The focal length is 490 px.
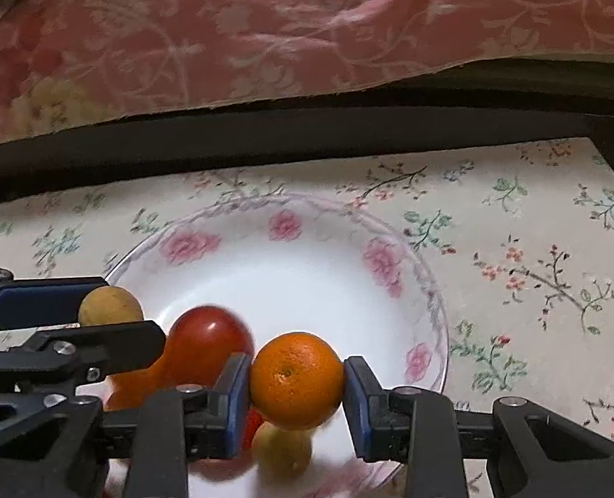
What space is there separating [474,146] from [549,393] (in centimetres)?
17.7

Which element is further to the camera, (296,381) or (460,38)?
(460,38)

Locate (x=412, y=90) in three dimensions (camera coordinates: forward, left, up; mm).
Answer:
(299, -68, 103)

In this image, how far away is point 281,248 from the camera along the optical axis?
0.887ft

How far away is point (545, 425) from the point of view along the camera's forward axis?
7.8 centimetres

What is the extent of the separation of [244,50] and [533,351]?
0.790ft

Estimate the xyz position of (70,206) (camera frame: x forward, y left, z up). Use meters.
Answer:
(0.350, 0.186, 0.034)

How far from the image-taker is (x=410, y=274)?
0.225 meters

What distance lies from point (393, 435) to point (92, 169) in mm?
337

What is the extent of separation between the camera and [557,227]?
265 millimetres

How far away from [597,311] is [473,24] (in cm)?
18.0

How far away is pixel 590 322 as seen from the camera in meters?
0.221

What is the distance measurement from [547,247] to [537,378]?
0.278 feet

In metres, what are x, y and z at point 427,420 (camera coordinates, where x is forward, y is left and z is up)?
(0.088, -0.024, -0.033)

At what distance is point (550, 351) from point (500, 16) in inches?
7.66

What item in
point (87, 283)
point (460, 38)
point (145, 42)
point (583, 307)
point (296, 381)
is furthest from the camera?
point (145, 42)

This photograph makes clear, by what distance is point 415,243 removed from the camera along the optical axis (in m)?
0.275

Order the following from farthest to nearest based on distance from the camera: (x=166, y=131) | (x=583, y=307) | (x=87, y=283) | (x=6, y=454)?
(x=166, y=131)
(x=583, y=307)
(x=87, y=283)
(x=6, y=454)

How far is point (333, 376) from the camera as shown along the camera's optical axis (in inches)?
5.37

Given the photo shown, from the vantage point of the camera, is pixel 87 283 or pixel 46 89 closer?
pixel 87 283

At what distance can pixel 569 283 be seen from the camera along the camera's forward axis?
0.239 metres

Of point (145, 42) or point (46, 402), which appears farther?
point (145, 42)

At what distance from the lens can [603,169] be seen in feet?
0.930
